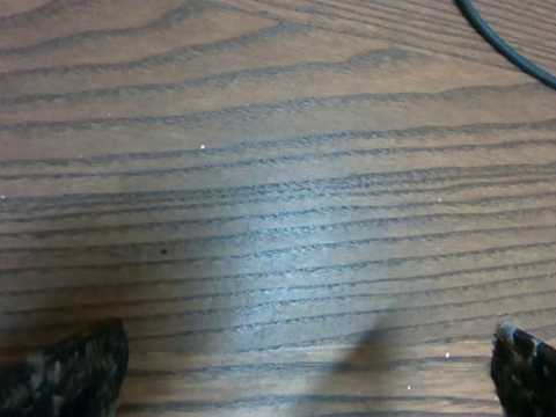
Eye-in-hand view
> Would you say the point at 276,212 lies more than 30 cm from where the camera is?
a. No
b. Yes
a. No
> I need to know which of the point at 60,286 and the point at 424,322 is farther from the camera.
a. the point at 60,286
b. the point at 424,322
b. the point at 424,322
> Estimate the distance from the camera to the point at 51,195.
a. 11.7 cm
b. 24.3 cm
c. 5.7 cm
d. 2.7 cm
a. 11.7 cm
